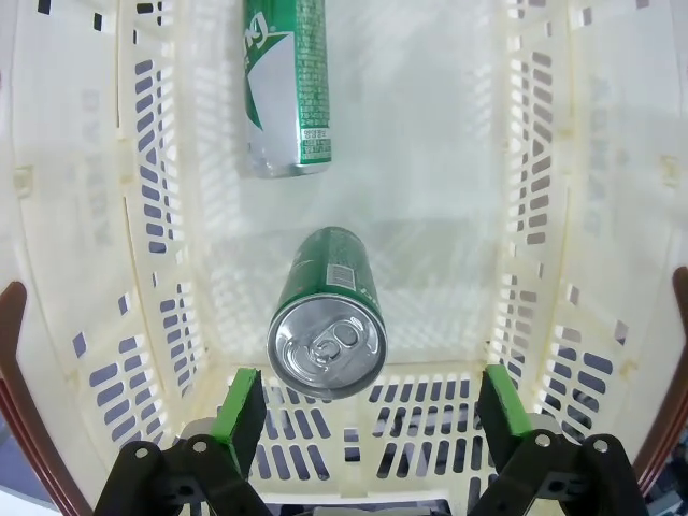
<question>How far away does the spot at <69, 81> sit from the point where this was shot?
A) 3.2 cm
B) 6.2 cm
C) 12.1 cm</question>
<answer>C</answer>
<question>Taking depth into account, what's the distance between the spot at <582, 138> and the spot at <238, 124>?
A) 4.9 cm
B) 21.5 cm
C) 10.2 cm
D) 2.3 cm</question>
<answer>B</answer>
<question>What's the depth of the spot at <238, 124> in this frame?
A) 25.3 cm
B) 51.1 cm</question>
<answer>A</answer>
<question>What is the depth separation between the green can at <328, 323> and the spot at <316, 252>, the farther of the two?
A) 5.2 cm
B) 8.3 cm
C) 21.6 cm
D) 13.4 cm</question>
<answer>A</answer>
<question>What distance separates the spot at <211, 242> from the green can at <328, 323>?
A) 3.6 cm
B) 32.7 cm
C) 7.5 cm
D) 15.7 cm</question>
<answer>D</answer>
<question>Distance of the spot at <69, 81> relative to the spot at <576, 393>?
A) 28.3 cm
B) 15.2 cm</question>
<answer>A</answer>
<question>Compare the depth of the spot at <582, 138> and the spot at <211, 242>; which is closer to the camera?
A) the spot at <211, 242>
B) the spot at <582, 138></question>
<answer>B</answer>
